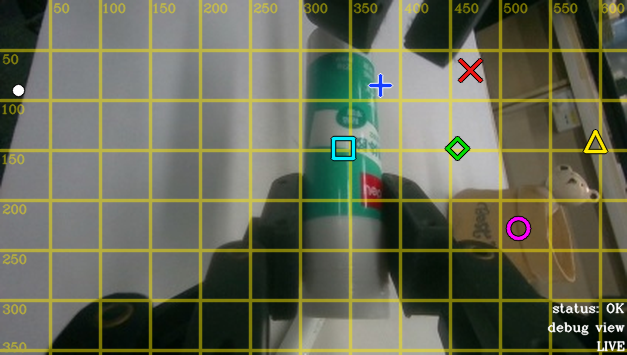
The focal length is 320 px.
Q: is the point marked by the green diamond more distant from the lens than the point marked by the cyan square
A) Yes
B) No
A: A) Yes
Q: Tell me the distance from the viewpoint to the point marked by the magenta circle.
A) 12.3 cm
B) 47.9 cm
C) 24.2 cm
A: C) 24.2 cm
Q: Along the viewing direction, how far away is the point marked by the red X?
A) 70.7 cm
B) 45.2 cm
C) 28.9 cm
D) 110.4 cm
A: B) 45.2 cm
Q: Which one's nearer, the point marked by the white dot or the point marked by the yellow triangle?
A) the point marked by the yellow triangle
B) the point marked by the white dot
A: B) the point marked by the white dot
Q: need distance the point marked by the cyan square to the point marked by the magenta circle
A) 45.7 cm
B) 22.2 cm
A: B) 22.2 cm
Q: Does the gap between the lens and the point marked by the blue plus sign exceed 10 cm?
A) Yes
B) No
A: A) Yes
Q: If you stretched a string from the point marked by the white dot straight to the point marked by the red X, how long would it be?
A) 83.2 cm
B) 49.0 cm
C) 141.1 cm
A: B) 49.0 cm
